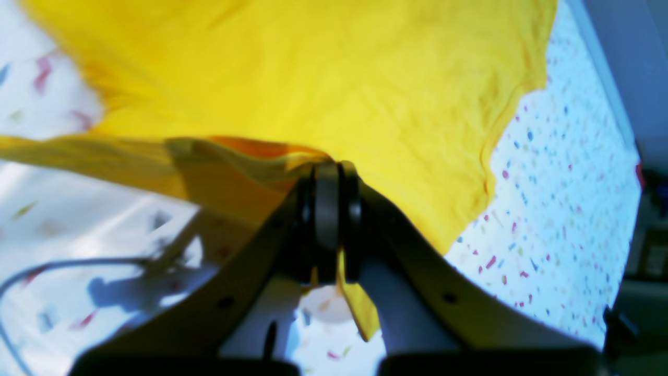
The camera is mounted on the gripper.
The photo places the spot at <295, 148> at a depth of 20.4 cm.
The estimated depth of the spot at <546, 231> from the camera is 38.1 cm.
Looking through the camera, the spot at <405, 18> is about 27.2 cm away.
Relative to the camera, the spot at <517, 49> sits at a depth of 36.1 cm.
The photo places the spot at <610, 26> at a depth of 48.5 cm.
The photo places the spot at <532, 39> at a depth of 37.7 cm.
